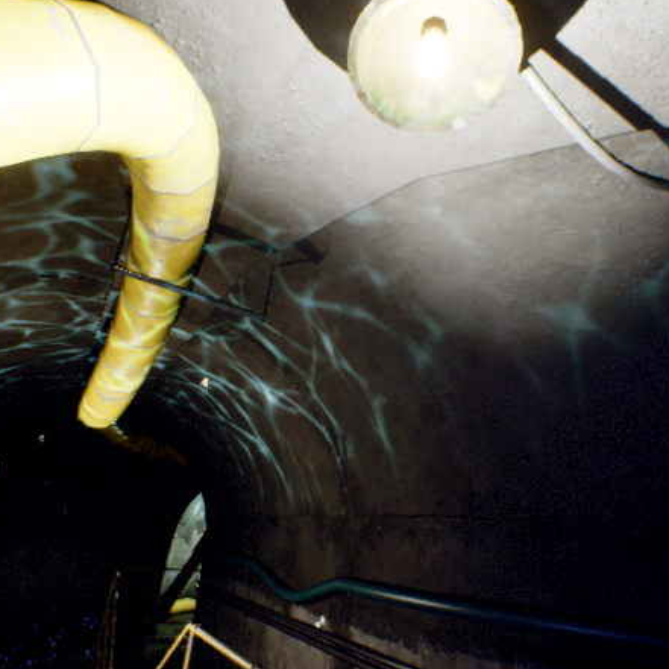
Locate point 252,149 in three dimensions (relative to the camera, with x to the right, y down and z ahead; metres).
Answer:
(-0.41, -0.92, 2.53)

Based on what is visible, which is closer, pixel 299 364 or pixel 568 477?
pixel 568 477

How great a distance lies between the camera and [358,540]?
4433 mm

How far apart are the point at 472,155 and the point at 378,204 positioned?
2.22ft

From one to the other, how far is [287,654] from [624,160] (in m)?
5.45

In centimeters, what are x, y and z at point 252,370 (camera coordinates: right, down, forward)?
(-87, 41, 520)

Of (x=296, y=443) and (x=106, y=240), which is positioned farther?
(x=296, y=443)

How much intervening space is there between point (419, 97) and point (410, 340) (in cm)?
209

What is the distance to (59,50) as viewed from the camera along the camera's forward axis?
4.47ft

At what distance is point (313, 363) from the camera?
4.39m

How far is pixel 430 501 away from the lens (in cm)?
368

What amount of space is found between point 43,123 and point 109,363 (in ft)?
10.2

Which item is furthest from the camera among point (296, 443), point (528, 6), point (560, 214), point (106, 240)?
point (296, 443)

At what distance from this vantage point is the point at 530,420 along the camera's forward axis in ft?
10.4

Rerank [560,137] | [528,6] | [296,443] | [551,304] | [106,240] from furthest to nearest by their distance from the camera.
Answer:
[296,443] > [106,240] > [551,304] > [560,137] > [528,6]

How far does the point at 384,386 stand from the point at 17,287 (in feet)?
10.2

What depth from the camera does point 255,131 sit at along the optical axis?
2.42 metres

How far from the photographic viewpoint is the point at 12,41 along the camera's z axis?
1273 mm

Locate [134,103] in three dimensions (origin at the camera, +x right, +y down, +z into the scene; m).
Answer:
(-0.63, -0.72, 1.60)

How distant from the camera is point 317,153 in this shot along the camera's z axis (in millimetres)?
2502

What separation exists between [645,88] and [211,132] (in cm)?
178

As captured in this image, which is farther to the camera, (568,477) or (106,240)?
(106,240)

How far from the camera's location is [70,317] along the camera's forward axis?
16.2ft
